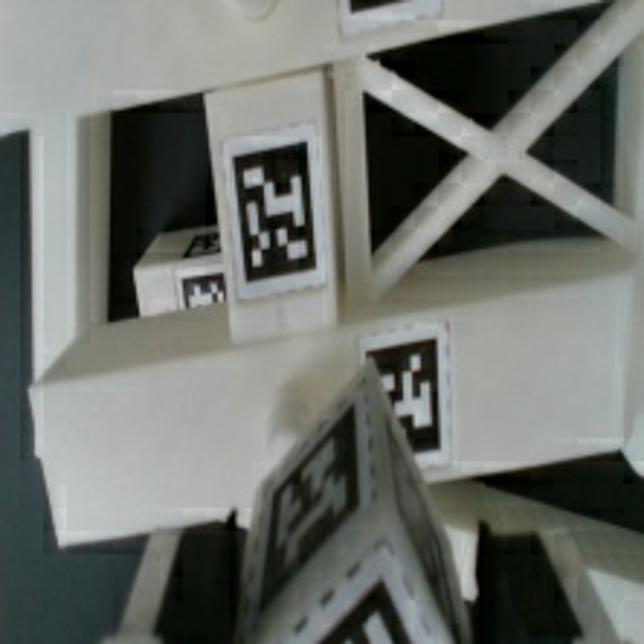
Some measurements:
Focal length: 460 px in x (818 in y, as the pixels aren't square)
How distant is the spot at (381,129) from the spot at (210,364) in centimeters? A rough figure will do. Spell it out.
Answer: Twelve centimetres
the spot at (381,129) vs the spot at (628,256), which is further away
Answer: The spot at (381,129)
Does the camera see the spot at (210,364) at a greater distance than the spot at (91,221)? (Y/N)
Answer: N
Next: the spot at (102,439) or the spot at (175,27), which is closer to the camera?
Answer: The spot at (175,27)
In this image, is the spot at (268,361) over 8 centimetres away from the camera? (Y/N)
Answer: Y
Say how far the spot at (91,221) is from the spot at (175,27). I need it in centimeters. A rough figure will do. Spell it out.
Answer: Eleven centimetres
